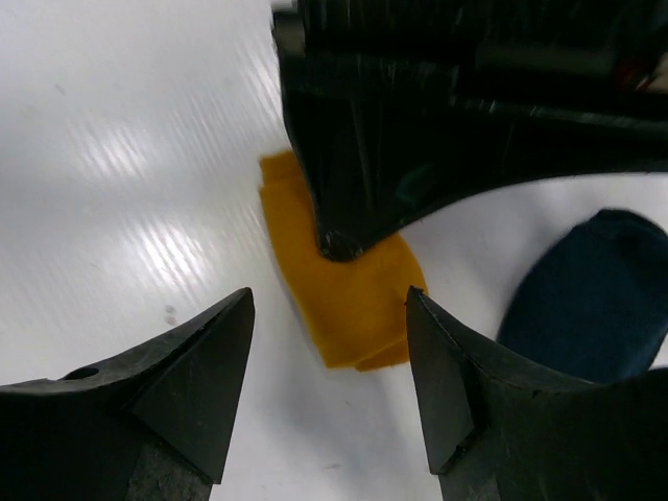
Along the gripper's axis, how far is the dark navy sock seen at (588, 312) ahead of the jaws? 3.0 centimeters
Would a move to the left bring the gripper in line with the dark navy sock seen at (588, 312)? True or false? False
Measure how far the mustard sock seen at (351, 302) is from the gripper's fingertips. 2.6 centimeters
